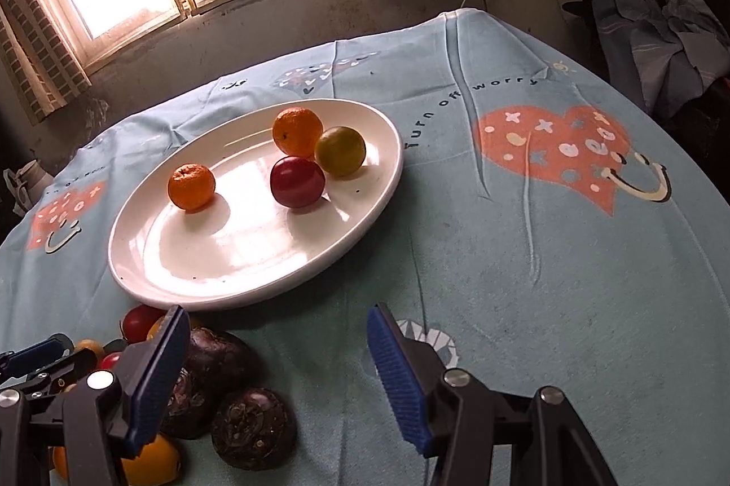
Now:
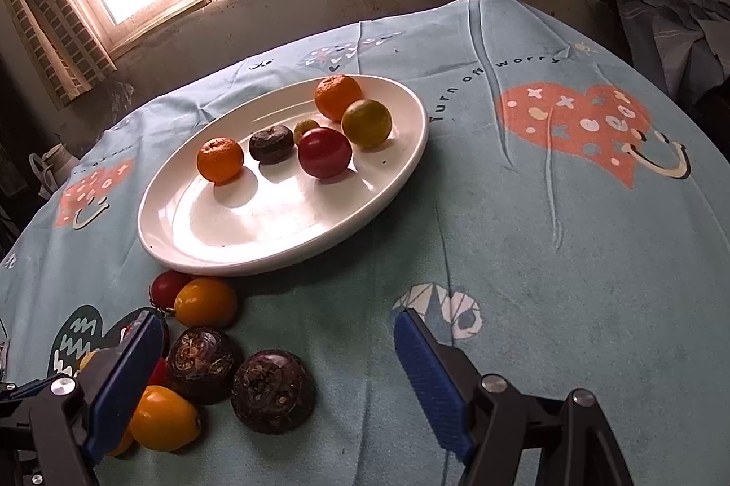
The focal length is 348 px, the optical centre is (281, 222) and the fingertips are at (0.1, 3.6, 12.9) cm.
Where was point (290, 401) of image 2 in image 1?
[268, 445]
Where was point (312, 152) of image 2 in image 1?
[284, 182]
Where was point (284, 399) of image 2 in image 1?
[262, 443]
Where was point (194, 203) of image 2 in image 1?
[164, 231]
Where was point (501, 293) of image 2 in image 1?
[477, 329]
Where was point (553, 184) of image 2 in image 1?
[531, 214]
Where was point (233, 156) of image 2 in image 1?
[204, 183]
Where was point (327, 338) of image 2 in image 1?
[301, 376]
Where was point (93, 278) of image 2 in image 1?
[65, 306]
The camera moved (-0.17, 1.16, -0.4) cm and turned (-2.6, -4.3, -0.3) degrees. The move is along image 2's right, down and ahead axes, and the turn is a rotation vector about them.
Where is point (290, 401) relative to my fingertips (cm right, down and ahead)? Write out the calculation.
In image 1: (268, 445)
Lens distortion: too large to triangulate
Depth by eye: about 14.1 cm
Right of the camera: about 0.4 cm
Down from the camera: about 8.0 cm
From the fingertips = (right, down, depth) - fingertips = (0.4, 8.0, 14.1) - (0.1, 3.6, 12.9) = (0.3, 4.4, 1.2) cm
Between the fingers? no
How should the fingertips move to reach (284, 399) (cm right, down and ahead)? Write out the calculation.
In image 1: (262, 443)
Lens distortion: too large to triangulate
Depth by eye: about 14.3 cm
Right of the camera: about 0.2 cm
Down from the camera: about 8.0 cm
From the fingertips = (right, down, depth) - fingertips = (0.2, 8.0, 14.3) - (0.1, 3.6, 12.9) = (0.1, 4.4, 1.4) cm
Between the fingers? no
